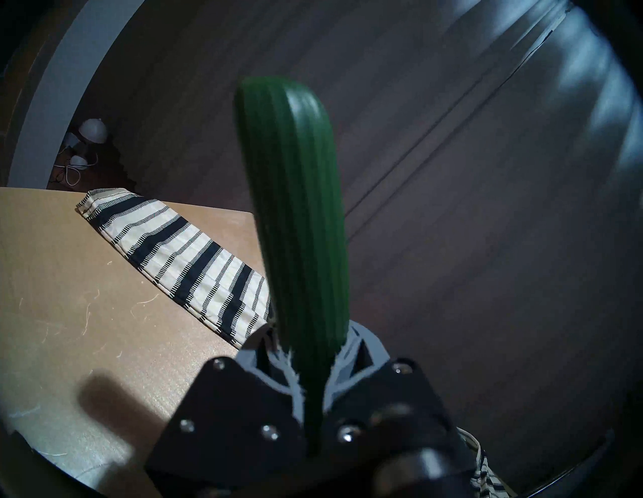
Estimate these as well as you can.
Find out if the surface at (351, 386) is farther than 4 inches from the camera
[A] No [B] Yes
A
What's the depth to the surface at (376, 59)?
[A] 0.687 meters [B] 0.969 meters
B
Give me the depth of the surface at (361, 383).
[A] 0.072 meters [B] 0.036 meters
A
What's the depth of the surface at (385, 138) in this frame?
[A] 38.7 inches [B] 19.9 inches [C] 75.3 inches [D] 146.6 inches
A
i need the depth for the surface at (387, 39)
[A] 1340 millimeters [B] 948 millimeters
B
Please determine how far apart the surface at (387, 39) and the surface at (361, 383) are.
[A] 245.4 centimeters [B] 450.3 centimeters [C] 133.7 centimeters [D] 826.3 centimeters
C
